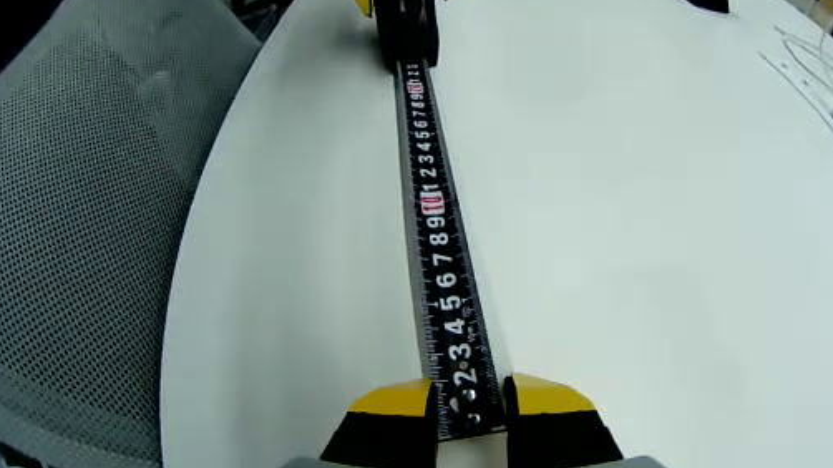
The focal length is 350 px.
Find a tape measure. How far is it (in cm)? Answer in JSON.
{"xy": [460, 370], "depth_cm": 12.2}
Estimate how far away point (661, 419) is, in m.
0.11
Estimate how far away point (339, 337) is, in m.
0.14
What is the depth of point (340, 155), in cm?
20.4
